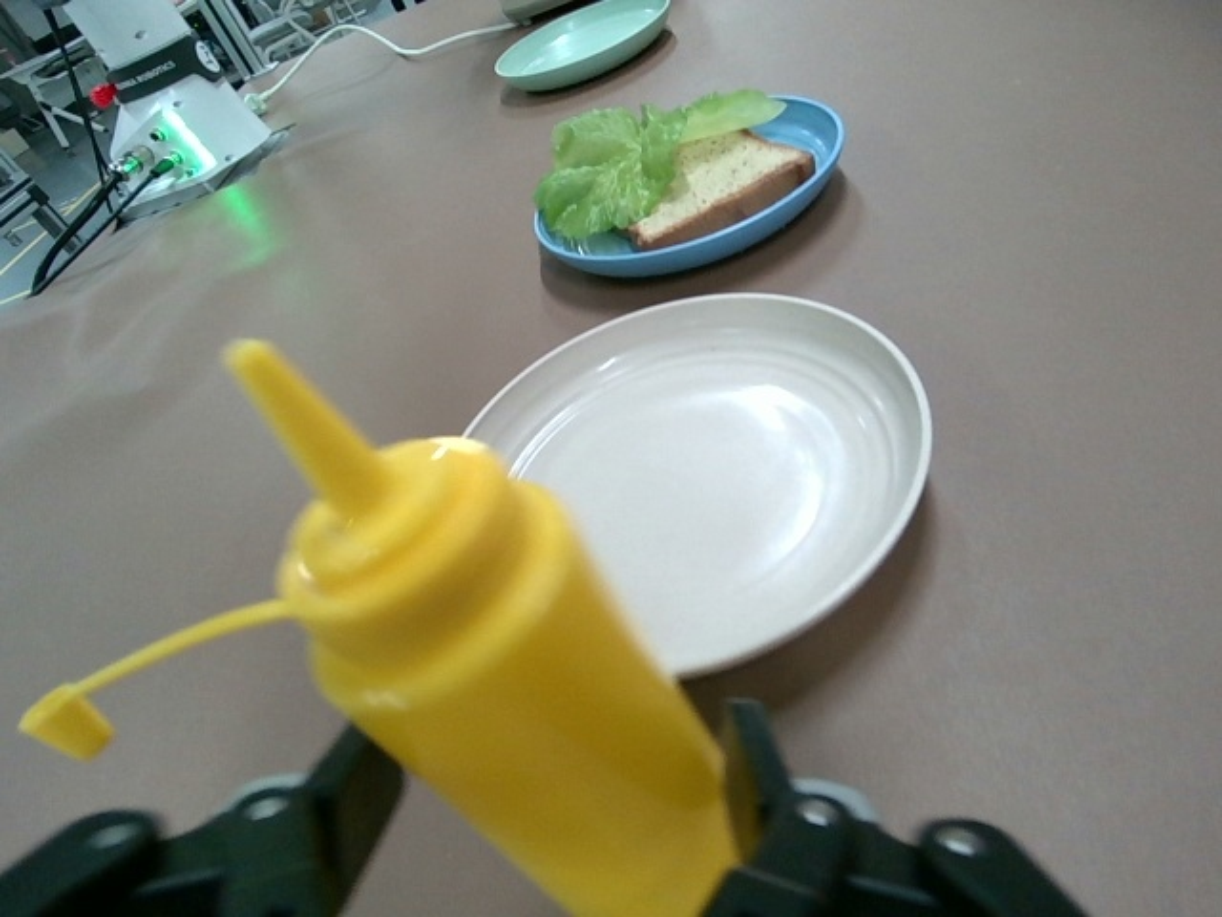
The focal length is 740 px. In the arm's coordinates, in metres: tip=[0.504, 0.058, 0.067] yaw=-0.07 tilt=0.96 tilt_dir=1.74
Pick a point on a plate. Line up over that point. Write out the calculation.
Plate: at (732, 447)
Where the gripper would land: (567, 730)
Offset right in the picture ≈ 0.041 m
Offset up in the picture ≈ 0.148 m
Picture right, in the arm's axes = (cos(yaw), sin(yaw)) = (cos(-0.07), sin(-0.07)) = (0.998, -0.070)
Picture up, in the arm's axes = (-sin(yaw), cos(yaw)) = (0.070, 0.998)
Move = offset right · picture right + offset up · picture up = 0.041 · (0.998, -0.070) + 0.148 · (0.070, 0.998) = (0.051, 0.145) m
Target = tip + move = (0.504, 0.058) + (0.051, 0.145) = (0.555, 0.203) m
Distance to move = √(0.051² + 0.145²) = 0.154 m
Lined up before moving (within 0.02 m)? 0.154 ≥ 0.02, so no
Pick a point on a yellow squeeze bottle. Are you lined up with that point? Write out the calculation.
Yellow squeeze bottle: at (472, 640)
Where the gripper would land: (567, 730)
Offset right in the picture ≈ 0.013 m, ignoring height (the point only appears left of the landing spot because of the viewpoint)
Offset up in the picture ≈ -0.019 m, ignoring height (the point only appears above the landing spot because of the viewpoint)
Picture right, in the arm's axes = (cos(yaw), sin(yaw)) = (cos(-0.07), sin(-0.07)) = (0.998, -0.070)
Picture up, in the arm's axes = (-sin(yaw), cos(yaw)) = (0.070, 0.998)
Move = offset right · picture right + offset up · picture up = 0.013 · (0.998, -0.070) + (-0.019) · (0.070, 0.998) = (0.012, -0.020) m
Target = tip + move = (0.504, 0.058) + (0.012, -0.020) = (0.516, 0.038) m
Distance to move = √(0.012² + (-0.020)²) = 0.023 m
Lined up (within 0.02 m)? 0.023 ≥ 0.02, so no
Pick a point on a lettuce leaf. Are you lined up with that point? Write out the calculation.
Lettuce leaf: at (613, 157)
Where the gripper would land: (567, 730)
Offset right in the picture ≈ 0.003 m
Offset up in the picture ≈ 0.415 m
Picture right, in the arm's axes = (cos(yaw), sin(yaw)) = (cos(-0.07), sin(-0.07)) = (0.998, -0.070)
Picture up, in the arm's axes = (-sin(yaw), cos(yaw)) = (0.070, 0.998)
Move = offset right · picture right + offset up · picture up = 0.003 · (0.998, -0.070) + 0.415 · (0.070, 0.998) = (0.032, 0.414) m
Target = tip + move = (0.504, 0.058) + (0.032, 0.414) = (0.536, 0.472) m
Distance to move = √(0.032² + 0.414²) = 0.415 m
Lined up (within 0.02 m)? 0.415 ≥ 0.02, so no
